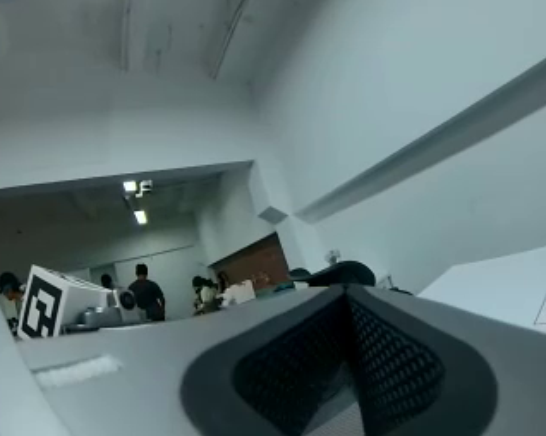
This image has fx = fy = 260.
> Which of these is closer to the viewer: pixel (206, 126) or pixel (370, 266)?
Pixel (370, 266).
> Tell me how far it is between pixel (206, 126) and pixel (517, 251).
265cm.
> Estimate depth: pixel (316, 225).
244cm.
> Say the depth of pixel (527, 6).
45cm.
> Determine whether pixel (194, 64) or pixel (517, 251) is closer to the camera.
Pixel (517, 251).
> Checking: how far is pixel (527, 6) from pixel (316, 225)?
224cm.
